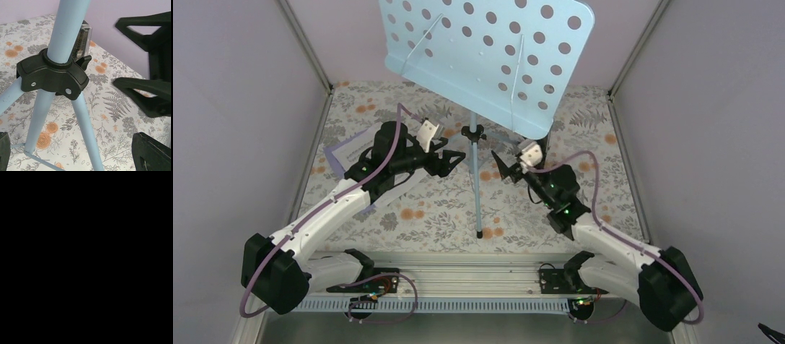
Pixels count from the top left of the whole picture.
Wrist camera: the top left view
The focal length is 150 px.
left or right for the collar at (52, 76) -> left
What's the approach-axis offset to the collar at (52, 76) from the fingertips? -> 4.5 cm
Vertical offset of the collar at (52, 76) w.r.t. gripper axis, gripper frame. -> up by 2.5 cm
